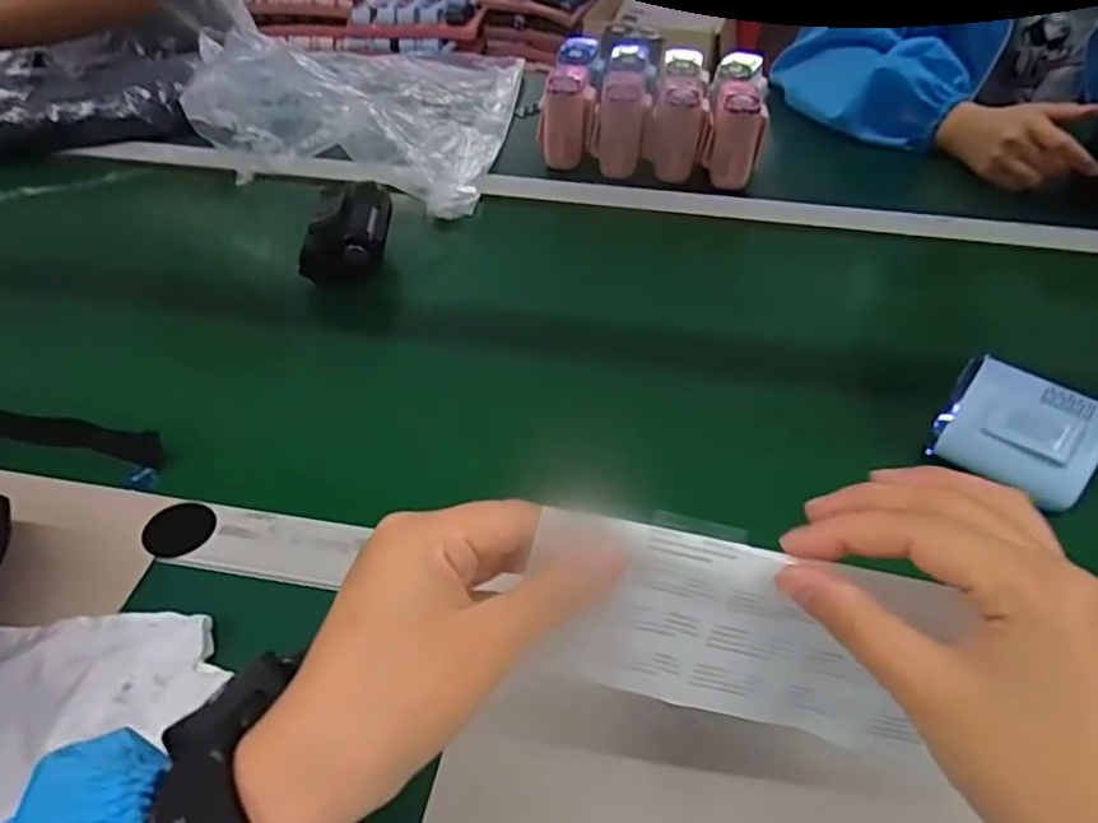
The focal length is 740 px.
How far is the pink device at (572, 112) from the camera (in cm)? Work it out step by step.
Edges: (577, 36), (559, 171)
Real size ≈ 14.2 cm
Apparent size = √((577 - 559)² + (171 - 36)²) = 136 px
Distance from the camera = focal length · real size / apparent size = 740 · 14.2 / 136 = 77.3 cm
